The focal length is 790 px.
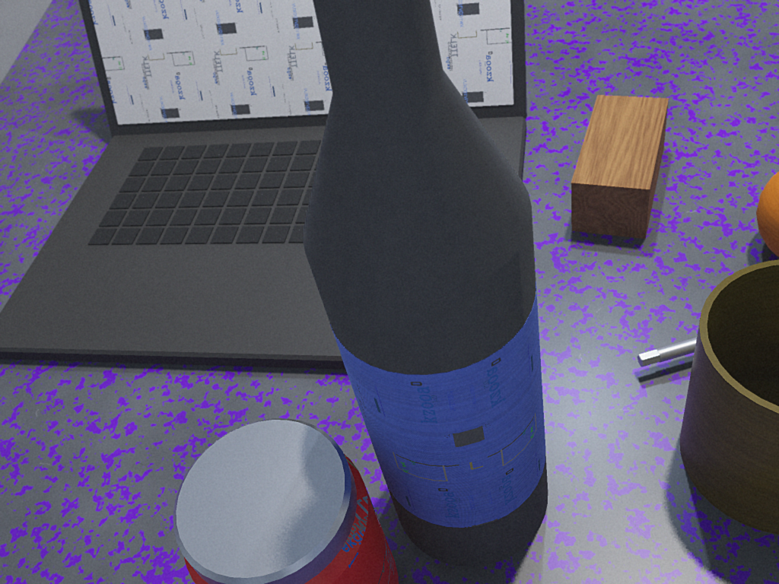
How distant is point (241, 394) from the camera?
18.23 inches

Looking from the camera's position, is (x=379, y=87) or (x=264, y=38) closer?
(x=379, y=87)

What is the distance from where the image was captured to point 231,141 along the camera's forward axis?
2.041 feet

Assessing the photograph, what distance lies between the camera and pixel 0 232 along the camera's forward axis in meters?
0.614

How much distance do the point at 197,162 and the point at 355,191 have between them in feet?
1.357

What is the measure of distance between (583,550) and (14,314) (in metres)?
0.391

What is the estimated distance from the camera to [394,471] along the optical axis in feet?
1.068

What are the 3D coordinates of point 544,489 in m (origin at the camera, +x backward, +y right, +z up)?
(-0.365, 0.071, -0.091)

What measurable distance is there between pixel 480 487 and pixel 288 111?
15.26 inches

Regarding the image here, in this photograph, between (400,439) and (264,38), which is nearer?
(400,439)

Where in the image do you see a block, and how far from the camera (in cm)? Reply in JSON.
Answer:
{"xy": [619, 166], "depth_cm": 48.1}

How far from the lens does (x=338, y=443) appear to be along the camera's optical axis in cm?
42.8

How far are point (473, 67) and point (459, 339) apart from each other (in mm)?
368

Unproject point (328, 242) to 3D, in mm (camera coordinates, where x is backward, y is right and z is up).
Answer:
(-241, -19, 15)

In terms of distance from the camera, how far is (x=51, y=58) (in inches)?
31.56

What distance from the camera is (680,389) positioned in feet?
1.358

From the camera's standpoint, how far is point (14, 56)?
2.222 m
